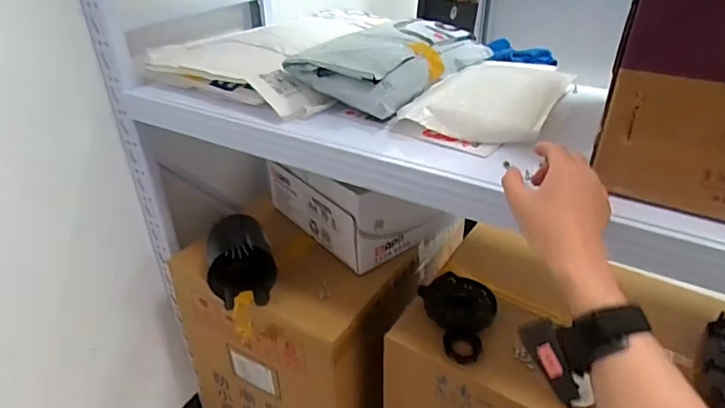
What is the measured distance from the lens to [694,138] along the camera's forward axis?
47.8 cm

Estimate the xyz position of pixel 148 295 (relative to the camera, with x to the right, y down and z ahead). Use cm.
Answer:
(-47.0, 20.3, 110.4)

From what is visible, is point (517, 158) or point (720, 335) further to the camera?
point (720, 335)

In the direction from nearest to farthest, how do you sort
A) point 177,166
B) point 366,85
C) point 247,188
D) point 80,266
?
point 366,85
point 80,266
point 177,166
point 247,188

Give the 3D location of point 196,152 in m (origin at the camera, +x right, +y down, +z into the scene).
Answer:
(-0.376, -0.116, 1.131)

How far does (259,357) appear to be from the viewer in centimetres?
95.4

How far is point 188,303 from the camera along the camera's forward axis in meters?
1.01

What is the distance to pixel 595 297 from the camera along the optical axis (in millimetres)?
421

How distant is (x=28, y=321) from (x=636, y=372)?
0.98 m

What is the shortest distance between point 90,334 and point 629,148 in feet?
3.38

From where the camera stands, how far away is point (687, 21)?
0.45m

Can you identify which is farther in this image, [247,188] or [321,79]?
[247,188]

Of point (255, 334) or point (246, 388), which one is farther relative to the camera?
point (246, 388)

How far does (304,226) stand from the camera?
1.07 meters

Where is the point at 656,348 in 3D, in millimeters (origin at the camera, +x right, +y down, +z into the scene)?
(228, 113, 389)

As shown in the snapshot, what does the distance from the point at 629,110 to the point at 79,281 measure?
3.238 ft

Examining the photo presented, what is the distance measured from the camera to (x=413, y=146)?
2.268 feet

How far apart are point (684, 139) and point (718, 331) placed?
0.51 m

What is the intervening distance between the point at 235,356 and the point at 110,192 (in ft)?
1.35

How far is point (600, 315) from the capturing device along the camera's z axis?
398mm

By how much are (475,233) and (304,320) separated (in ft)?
1.26

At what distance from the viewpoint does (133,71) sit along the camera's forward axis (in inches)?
34.73

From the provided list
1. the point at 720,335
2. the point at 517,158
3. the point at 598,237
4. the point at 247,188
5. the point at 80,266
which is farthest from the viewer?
the point at 247,188
